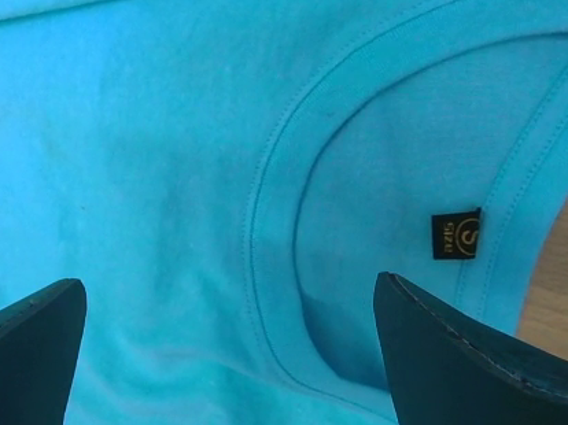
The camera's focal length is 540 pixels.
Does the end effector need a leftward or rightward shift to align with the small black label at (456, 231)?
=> Pretty sure it's right.
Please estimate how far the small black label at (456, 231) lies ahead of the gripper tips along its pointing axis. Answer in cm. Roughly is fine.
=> About 4 centimeters, forward only.
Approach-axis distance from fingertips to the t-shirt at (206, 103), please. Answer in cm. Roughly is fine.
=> Still 8 centimeters.
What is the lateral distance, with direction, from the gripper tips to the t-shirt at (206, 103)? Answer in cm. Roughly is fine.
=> Looks like 1 centimeter left.
